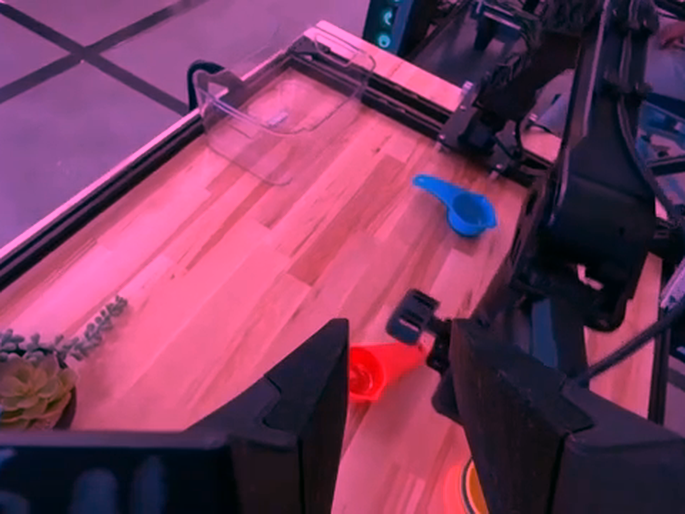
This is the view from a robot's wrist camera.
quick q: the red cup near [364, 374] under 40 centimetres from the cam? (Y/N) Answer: N
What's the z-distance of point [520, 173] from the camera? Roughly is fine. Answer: 77 centimetres
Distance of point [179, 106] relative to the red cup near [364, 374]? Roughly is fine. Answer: 179 centimetres
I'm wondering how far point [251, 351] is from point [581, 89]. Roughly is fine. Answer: 41 centimetres
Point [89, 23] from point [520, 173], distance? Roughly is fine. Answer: 224 centimetres
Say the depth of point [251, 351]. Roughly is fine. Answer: 52 centimetres
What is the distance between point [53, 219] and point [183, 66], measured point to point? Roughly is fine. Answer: 181 centimetres
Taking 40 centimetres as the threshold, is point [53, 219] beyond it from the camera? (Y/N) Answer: Y
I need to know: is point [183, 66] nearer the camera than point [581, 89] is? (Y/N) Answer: N
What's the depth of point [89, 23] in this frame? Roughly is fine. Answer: 218 centimetres
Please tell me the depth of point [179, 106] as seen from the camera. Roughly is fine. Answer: 197 centimetres
